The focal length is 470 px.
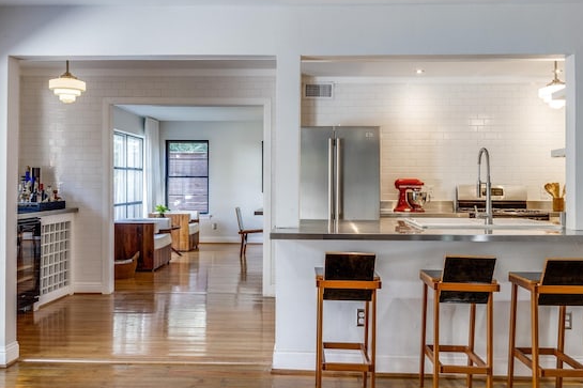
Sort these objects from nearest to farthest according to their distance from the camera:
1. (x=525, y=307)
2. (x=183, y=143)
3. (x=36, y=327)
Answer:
(x=525, y=307) < (x=36, y=327) < (x=183, y=143)

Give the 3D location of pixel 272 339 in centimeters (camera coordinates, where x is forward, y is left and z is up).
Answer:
(379, 16, -117)

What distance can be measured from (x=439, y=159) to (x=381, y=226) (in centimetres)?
260

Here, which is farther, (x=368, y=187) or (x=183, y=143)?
(x=183, y=143)

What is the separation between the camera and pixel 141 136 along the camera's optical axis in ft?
29.5

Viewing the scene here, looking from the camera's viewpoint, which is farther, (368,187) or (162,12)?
(368,187)

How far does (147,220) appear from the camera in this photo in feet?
21.3

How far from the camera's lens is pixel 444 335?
10.2 ft

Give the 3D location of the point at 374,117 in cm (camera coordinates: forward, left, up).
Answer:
(561, -100, 92)

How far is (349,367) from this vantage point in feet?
8.68

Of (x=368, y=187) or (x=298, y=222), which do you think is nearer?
(x=298, y=222)

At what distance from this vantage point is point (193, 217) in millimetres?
9237

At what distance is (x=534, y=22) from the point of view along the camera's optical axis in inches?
122

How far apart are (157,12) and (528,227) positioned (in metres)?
2.90

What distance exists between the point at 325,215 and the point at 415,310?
1911mm

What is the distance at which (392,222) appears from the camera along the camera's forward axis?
3.77 meters

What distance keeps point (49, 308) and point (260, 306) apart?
2129 millimetres

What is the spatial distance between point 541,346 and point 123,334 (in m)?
3.15

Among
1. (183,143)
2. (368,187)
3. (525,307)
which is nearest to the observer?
(525,307)

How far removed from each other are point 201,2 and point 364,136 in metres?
2.36

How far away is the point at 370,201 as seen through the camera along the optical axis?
16.1 feet

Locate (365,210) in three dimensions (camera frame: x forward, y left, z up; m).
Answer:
(4.90, -0.77, -0.17)

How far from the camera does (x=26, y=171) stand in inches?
207
